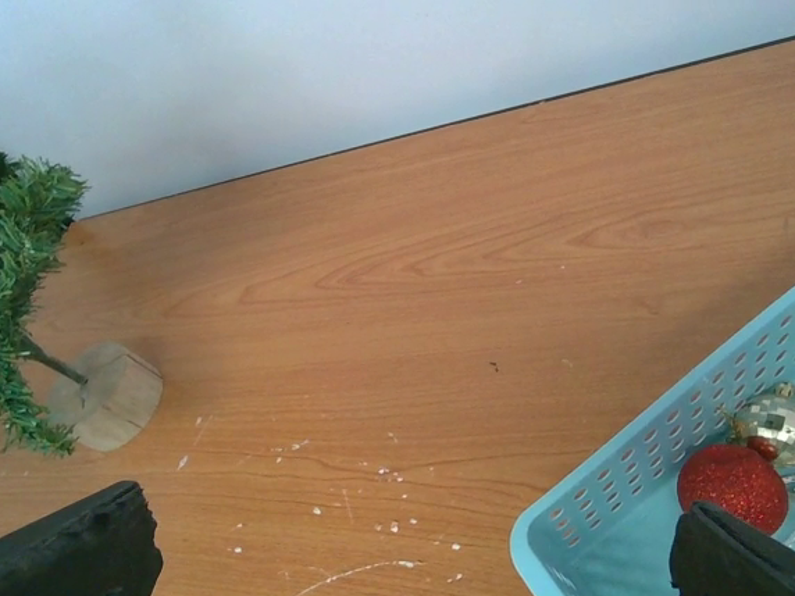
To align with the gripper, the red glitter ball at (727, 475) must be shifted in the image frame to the left.
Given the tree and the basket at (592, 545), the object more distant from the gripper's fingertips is the tree.
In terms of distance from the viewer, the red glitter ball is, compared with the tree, closer.
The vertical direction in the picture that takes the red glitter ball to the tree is up.
